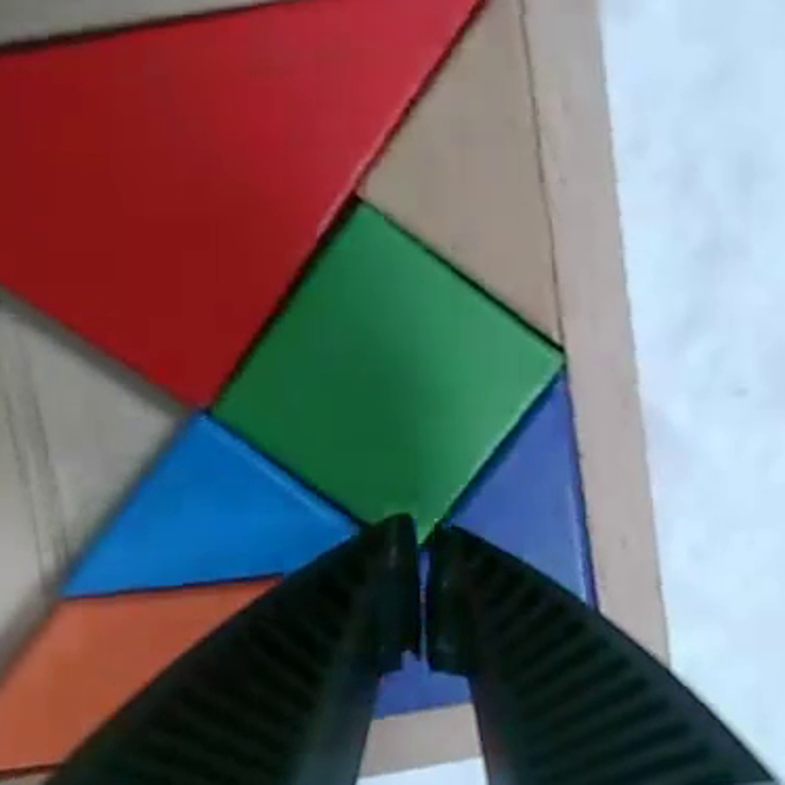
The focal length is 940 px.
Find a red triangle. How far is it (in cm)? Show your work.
Location: (145, 181)
Edge pixels: (131, 30), (196, 404)
Size in pixels = √((196 − 131)² + (404 − 30)²) = 380 px
Actual size ≈ 4.7 cm
Distance = focal length × actual size ÷ size in pixels = 940 × 4.7 ÷ 380 = 11.6 cm
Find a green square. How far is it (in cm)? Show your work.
Location: (389, 380)
Edge pixels: (313, 485), (463, 277)
Size in pixels = √((463 − 313)² + (485 − 277)²) = 256 px
Actual size ≈ 3.5 cm
Distance = focal length × actual size ÷ size in pixels = 940 × 3.5 ÷ 256 = 12.9 cm
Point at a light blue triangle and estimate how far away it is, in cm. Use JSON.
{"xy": [215, 513], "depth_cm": 12.9}
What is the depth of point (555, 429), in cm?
12.9
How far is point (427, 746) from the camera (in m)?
0.140
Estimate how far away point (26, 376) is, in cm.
13.0
